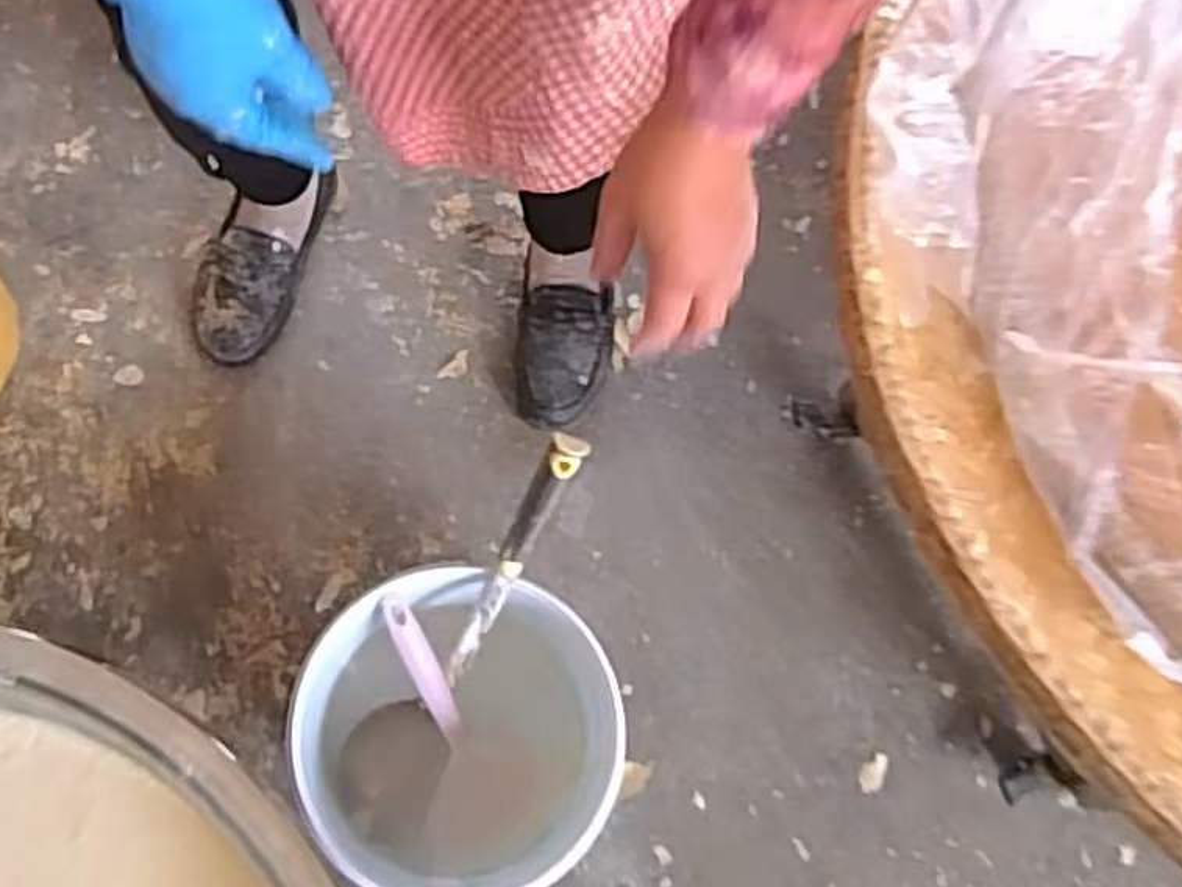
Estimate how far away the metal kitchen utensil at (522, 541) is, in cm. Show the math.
Endpoints: (576, 437), (451, 687)
Physical size ~ 19.8 cm
Size in the image = sqrt((576 - 451)**2 + (687 - 437)**2) = 280 px
Focal length ~ 1080 px
Distance from the camera = focal length * physical size / size in the image = 1080 * 19.8 / 280 = 76.4 cm
